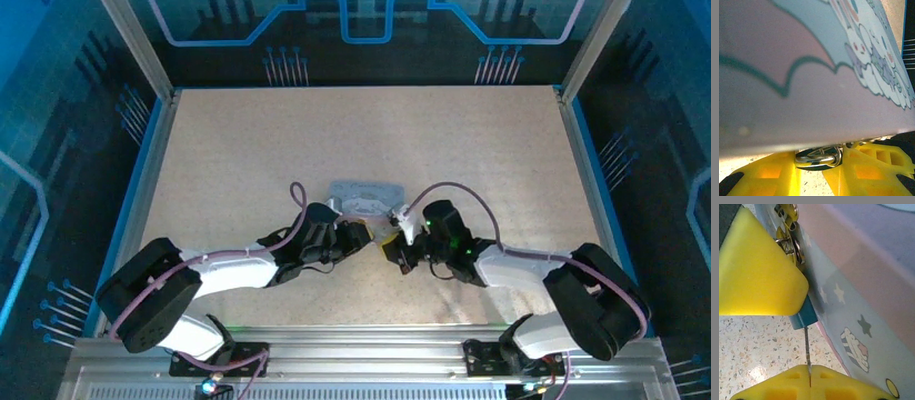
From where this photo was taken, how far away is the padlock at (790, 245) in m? 0.084m
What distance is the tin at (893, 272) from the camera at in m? 0.039m
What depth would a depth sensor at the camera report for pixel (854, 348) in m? 0.076m
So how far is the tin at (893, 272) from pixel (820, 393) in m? 0.047m
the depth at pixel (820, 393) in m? 0.068m
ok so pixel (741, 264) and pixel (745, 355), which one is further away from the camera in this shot pixel (745, 355)
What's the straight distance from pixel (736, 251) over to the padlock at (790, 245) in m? 0.028m
